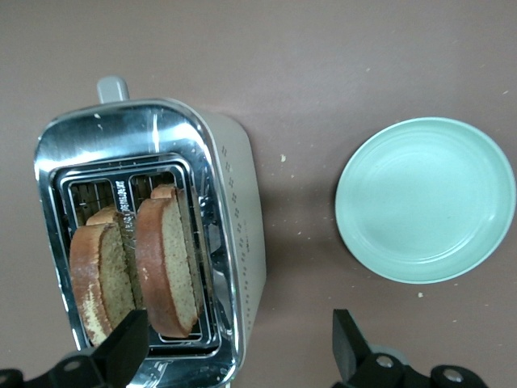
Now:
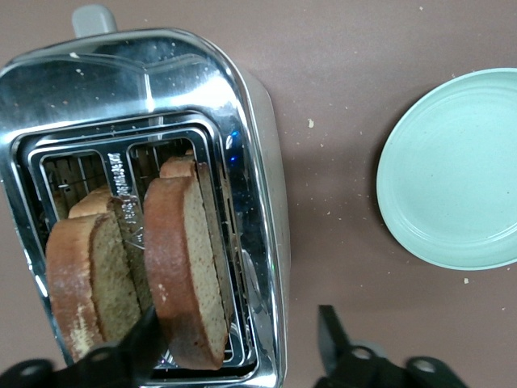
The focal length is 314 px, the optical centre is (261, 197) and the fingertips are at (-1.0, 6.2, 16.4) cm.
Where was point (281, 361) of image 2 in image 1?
[239, 344]
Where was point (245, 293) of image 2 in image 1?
[211, 285]
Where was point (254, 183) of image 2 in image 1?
[216, 204]
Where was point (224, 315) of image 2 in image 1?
[194, 303]
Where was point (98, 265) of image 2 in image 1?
[104, 258]
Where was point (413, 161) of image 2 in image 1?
[367, 189]
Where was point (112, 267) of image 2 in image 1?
[114, 261]
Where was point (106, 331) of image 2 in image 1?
[106, 304]
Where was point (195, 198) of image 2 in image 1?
[173, 213]
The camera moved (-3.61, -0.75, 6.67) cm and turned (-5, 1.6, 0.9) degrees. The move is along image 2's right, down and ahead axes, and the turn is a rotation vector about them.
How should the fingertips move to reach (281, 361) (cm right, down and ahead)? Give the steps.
Match in image 1: (239, 344)
Lens distortion: small
Without the rotation = (239, 344) rotated by (5, -1.6, -0.9) degrees = (233, 312)
Parallax in y = 312 - 361 = -49 px
Pixels from centre = 312 - 197 = 115 px
Depth = (focal length * move down - pixels from centre * move ahead) / parallax = (314 * (-0.75) - 115 * 6.67) / (-49) = (-235.5 - 767.05) / (-49) = -1002.55 / (-49) = 20.5 cm
Right of the camera = (x - centre x) * depth / focal length = (281 - 261) * 20.5 / 314 = 1.3 cm
Down from the camera = (y - centre y) * depth / focal length = (361 - 197) * 20.5 / 314 = 10.7 cm
Offset = (right, down, depth) - fingertips = (1.3, 10.7, 20.5) - (-1.0, 6.2, 16.4) = (2.3, 4.5, 4.1) cm
Is that point where the fingertips would close? no
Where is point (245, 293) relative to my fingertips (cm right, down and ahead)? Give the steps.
Match in image 1: (211, 285)
Lens distortion: small
Without the rotation = (211, 285) rotated by (5, -1.6, -0.9) degrees = (204, 257)
Parallax in x = 204 - 245 = -41 px
Pixels from centre = 204 - 261 = -57 px
Depth = (focal length * move right - pixels from centre * move ahead) / parallax = (314 * (-3.61) - (-57) * 6.67) / (-41) = (-1133.54 - (-380.19)) / (-41) = -753.35 / (-41) = 18.4 cm
Right of the camera = (x - centre x) * depth / focal length = (245 - 261) * 18.4 / 314 = -0.9 cm
Down from the camera = (y - centre y) * depth / focal length = (293 - 197) * 18.4 / 314 = 5.6 cm
Offset = (right, down, depth) - fingertips = (-0.9, 5.6, 18.4) - (-1.0, 6.2, 16.4) = (0.1, -0.6, 2.0) cm
Is that point where the fingertips would close? no
